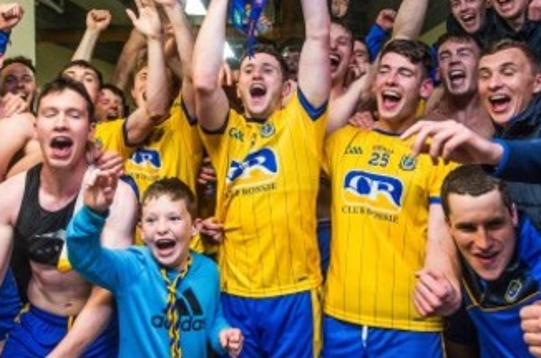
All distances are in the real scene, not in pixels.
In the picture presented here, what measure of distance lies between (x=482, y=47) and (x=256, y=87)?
4.39ft

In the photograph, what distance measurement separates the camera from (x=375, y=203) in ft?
7.87

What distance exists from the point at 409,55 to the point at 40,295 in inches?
72.7

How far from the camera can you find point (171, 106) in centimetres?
316

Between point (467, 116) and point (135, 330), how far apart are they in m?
1.83

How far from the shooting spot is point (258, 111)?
264 cm

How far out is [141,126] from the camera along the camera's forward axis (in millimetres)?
2878

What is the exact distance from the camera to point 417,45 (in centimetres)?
259

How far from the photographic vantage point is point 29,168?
8.65 ft

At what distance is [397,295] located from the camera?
2328mm

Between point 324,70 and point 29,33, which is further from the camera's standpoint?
point 29,33

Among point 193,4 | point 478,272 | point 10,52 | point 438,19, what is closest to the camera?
point 478,272

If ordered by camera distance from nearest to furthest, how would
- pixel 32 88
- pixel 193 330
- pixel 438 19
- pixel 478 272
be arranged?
pixel 478 272
pixel 193 330
pixel 32 88
pixel 438 19

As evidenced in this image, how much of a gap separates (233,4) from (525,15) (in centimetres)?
150

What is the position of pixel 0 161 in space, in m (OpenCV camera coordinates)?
(-1.21, -0.08, 2.71)

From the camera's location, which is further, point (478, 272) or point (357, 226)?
point (357, 226)

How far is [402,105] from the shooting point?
254 centimetres

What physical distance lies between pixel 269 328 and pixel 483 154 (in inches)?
45.0

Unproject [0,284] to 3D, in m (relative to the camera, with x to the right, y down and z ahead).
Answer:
(-1.10, 0.43, 2.50)

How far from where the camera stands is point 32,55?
4912 millimetres

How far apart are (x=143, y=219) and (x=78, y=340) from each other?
1.63ft

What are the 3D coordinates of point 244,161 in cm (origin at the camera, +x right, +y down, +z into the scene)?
(-11, -8, 255)

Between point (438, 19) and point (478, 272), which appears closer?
point (478, 272)
